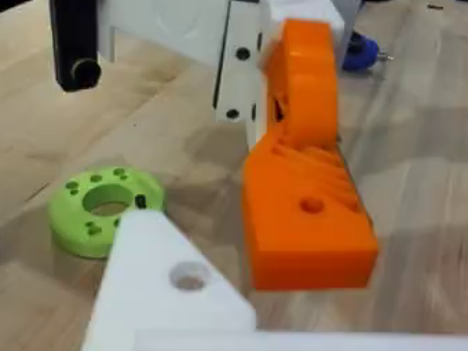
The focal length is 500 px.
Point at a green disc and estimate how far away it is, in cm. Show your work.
Pixel: (110, 190)
Edge pixels: (58, 244), (141, 171)
Apparent span = sqrt((141 - 58)^2 + (244 - 171)^2) = 111 px
Real span: about 8.6 cm
Depth = focal length * real span / apparent span = 500 * 8.6 / 111 = 38.7 cm
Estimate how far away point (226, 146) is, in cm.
48.6
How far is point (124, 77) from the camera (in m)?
0.587
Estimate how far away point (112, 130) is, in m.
0.498
